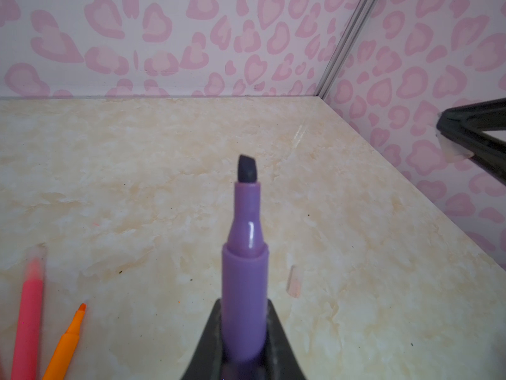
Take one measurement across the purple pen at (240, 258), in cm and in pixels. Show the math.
Actual span: about 1.4 cm
Edge pixels: (222, 258), (268, 259)
Apparent span = sqrt((268 - 222)^2 + (259 - 258)^2) = 46 px
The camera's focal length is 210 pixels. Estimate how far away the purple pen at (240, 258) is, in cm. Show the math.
Distance from the camera = focal length * actual span / apparent span = 210 * 1.4 / 46 = 6.4 cm
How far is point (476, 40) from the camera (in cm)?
45.1
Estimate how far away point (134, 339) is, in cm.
21.8
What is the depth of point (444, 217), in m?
0.496
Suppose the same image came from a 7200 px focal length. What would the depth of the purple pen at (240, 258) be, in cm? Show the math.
Distance from the camera = focal length * actual span / apparent span = 7200 * 1.4 / 46 = 219.1 cm
